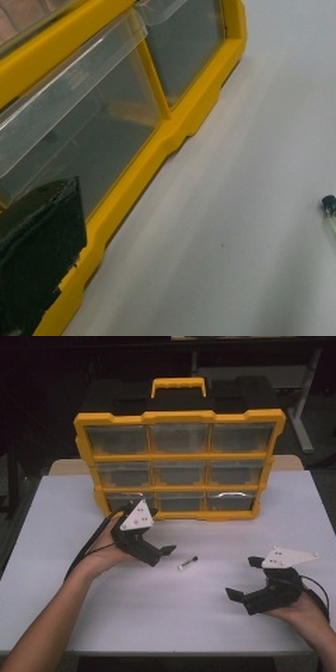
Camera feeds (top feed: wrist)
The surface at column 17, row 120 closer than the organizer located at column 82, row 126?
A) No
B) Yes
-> B
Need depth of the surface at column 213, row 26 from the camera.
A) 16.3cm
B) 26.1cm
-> B
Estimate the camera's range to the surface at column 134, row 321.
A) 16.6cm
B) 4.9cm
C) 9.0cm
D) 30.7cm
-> A
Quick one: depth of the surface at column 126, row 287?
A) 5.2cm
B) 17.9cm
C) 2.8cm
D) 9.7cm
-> B
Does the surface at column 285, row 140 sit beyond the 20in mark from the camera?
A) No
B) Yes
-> A
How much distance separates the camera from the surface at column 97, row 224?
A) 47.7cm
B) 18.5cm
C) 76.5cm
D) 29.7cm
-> B
